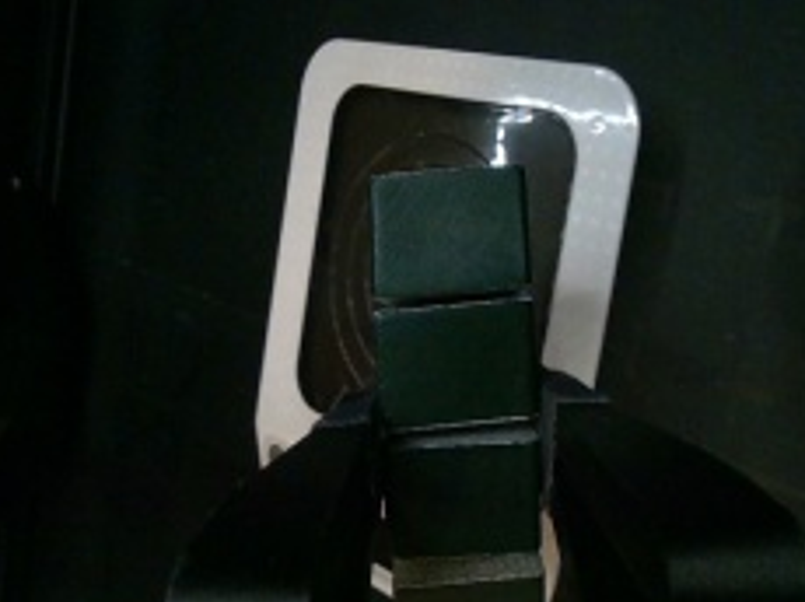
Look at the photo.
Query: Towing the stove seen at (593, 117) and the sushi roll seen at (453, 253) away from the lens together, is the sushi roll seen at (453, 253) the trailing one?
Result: yes
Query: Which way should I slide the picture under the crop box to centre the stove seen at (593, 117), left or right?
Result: left
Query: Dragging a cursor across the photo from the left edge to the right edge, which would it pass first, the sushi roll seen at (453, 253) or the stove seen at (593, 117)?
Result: the sushi roll
